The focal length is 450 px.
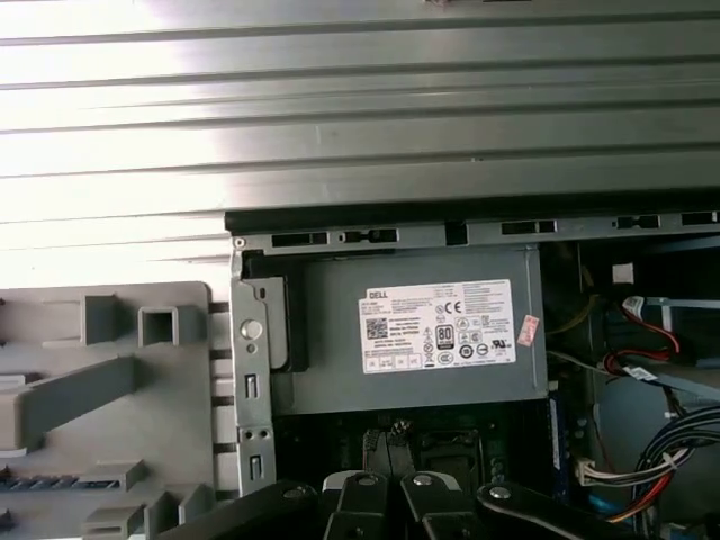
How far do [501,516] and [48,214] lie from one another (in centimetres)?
42.0

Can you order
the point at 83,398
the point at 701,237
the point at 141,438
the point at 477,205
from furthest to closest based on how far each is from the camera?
the point at 141,438, the point at 83,398, the point at 701,237, the point at 477,205

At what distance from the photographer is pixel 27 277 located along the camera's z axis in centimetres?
37.5

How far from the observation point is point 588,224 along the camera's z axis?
0.718ft

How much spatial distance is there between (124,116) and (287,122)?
0.141 metres

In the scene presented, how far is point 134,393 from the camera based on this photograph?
1.210 ft

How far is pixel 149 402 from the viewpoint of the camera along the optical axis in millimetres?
369

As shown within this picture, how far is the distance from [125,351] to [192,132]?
0.639ft

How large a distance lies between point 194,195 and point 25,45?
7.79 inches

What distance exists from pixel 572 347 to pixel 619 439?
0.289 feet

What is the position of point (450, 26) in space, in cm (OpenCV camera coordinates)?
(8.1, -22.0, 38.9)

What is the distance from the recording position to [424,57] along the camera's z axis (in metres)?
0.388

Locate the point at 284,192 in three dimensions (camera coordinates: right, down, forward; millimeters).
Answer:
(-64, -71, 383)

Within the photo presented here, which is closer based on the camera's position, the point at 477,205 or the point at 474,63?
the point at 477,205

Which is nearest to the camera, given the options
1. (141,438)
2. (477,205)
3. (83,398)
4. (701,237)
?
(477,205)

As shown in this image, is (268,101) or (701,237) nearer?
(701,237)

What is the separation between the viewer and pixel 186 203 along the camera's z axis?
1.249 feet

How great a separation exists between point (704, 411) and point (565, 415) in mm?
92

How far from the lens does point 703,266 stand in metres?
0.261

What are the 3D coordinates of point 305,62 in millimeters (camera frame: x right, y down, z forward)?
(-46, -186, 386)

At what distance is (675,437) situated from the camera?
12.45 inches

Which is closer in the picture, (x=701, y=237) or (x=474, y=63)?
(x=701, y=237)

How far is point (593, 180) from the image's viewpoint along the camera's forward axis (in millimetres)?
386
